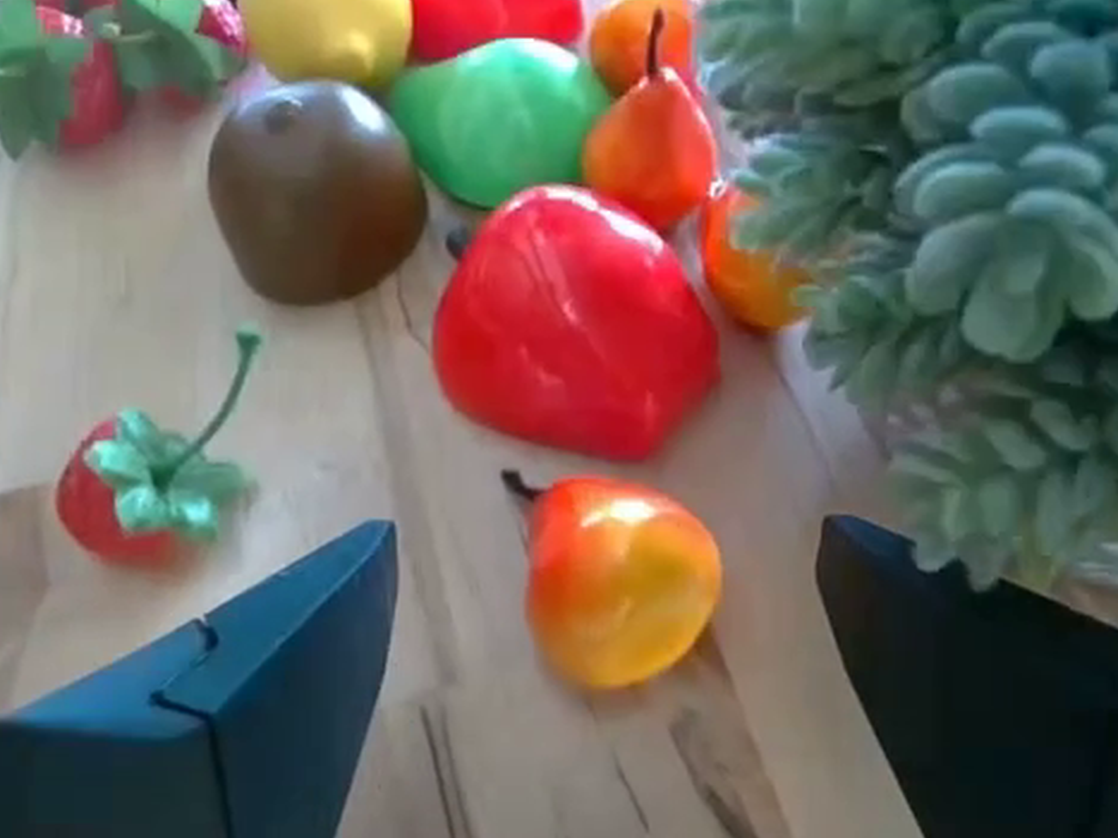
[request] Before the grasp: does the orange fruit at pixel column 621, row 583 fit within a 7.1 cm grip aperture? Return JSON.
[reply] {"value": true}
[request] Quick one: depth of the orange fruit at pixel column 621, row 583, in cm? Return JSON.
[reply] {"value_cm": 11.4}
